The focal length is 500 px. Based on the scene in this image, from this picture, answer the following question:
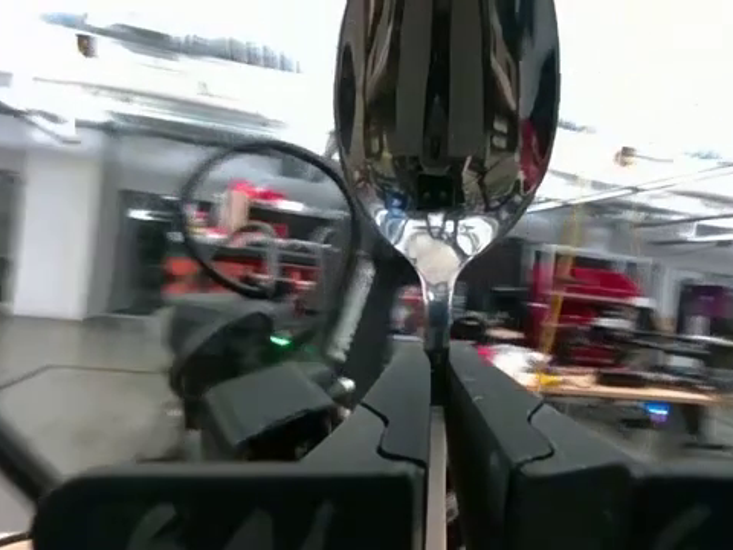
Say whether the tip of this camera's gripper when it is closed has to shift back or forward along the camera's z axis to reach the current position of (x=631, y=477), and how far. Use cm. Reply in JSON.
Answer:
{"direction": "back", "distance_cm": 7.3}

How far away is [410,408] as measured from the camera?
2.83 inches

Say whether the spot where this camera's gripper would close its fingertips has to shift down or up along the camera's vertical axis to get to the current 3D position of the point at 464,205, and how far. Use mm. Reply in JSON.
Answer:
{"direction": "up", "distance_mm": 33}

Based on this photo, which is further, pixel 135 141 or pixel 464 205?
pixel 135 141

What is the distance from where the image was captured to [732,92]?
12.128 ft

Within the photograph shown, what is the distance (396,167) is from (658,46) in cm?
422.3

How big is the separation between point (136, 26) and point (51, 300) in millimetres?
2804

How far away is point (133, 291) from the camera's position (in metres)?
4.92

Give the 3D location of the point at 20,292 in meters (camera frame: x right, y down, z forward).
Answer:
(-3.340, 0.170, 4.837)

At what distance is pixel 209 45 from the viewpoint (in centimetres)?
355.7

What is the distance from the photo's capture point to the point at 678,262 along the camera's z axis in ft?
15.53

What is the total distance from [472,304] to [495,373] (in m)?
4.92

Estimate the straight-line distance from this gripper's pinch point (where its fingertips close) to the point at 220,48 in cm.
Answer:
397.4

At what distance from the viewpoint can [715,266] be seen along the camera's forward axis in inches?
184.75

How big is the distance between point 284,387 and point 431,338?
122 millimetres

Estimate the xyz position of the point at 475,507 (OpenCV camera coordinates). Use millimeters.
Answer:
(17, 35, 74)

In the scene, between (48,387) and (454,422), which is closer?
(454,422)

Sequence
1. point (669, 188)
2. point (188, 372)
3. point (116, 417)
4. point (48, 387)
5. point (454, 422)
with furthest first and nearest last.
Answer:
point (669, 188) > point (48, 387) > point (116, 417) > point (188, 372) > point (454, 422)

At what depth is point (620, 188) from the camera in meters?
4.78

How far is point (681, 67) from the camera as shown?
3.55 meters

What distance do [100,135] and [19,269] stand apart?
59.55 inches

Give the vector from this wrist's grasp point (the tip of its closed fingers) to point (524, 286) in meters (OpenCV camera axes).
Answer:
(1.557, 0.095, 4.740)

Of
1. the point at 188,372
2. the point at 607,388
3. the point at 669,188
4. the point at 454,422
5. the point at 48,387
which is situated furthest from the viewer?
the point at 669,188

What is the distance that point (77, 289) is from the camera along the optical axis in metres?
4.87

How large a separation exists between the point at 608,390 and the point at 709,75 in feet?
9.17

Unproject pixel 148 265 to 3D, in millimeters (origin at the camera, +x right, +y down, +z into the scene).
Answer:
(-2146, -98, 4933)
